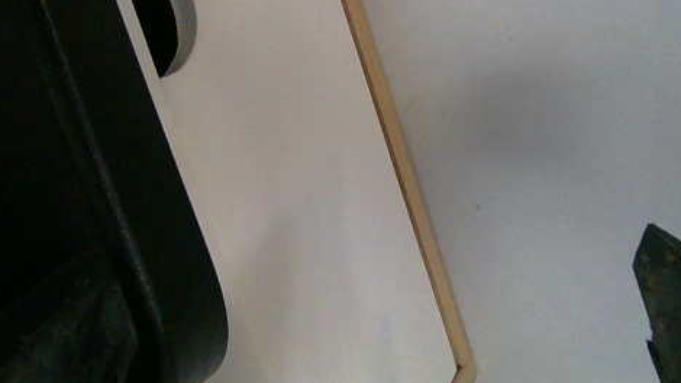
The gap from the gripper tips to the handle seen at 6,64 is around 67 mm.
